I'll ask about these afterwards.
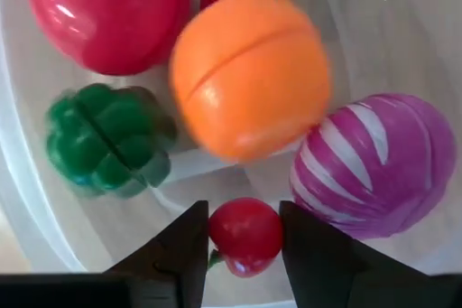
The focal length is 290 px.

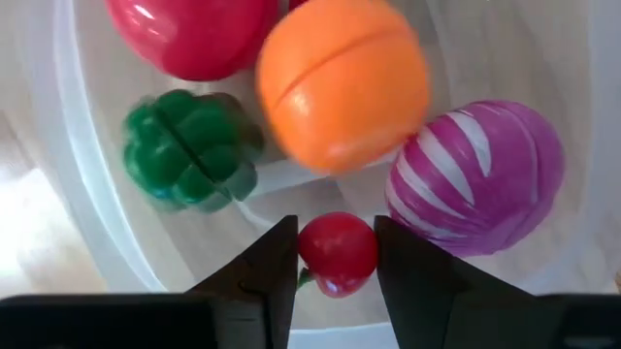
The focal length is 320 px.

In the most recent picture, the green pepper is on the left.
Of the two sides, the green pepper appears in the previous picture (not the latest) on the left.
